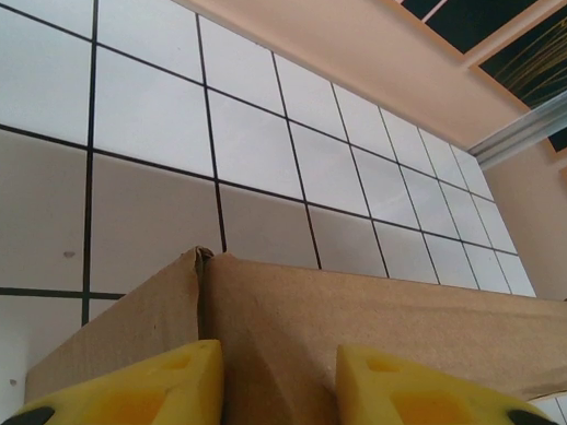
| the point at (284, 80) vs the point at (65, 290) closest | the point at (65, 290) |
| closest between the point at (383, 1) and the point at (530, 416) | the point at (530, 416) |
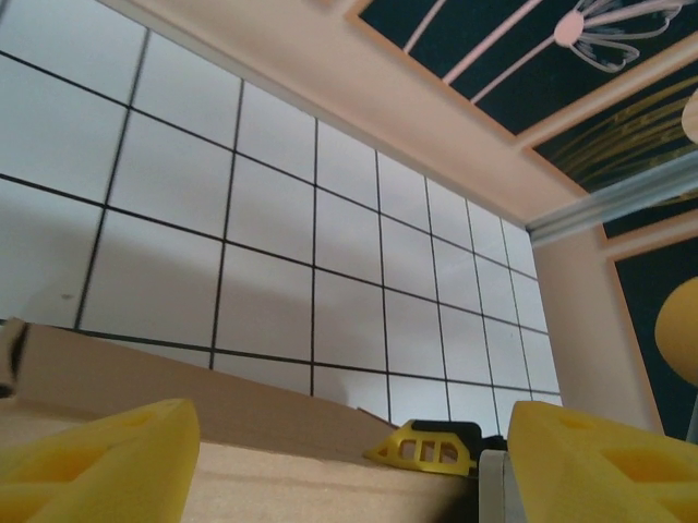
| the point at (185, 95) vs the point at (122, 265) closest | the point at (122, 265) |
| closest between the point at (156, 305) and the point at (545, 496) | the point at (545, 496) |
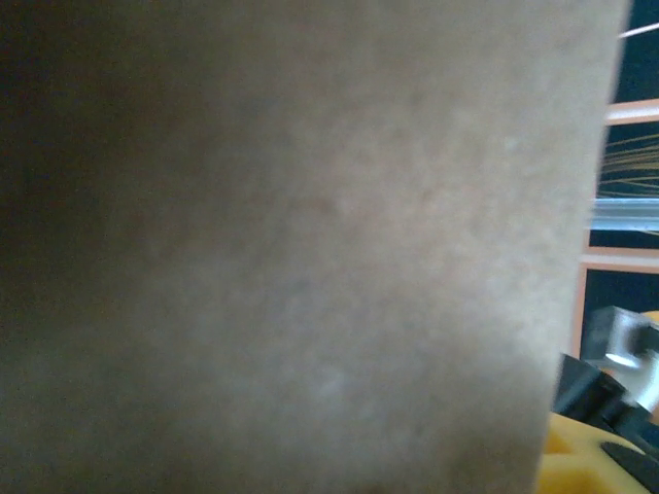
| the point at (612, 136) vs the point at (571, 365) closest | the point at (571, 365) |
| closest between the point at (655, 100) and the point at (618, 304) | the point at (655, 100) |
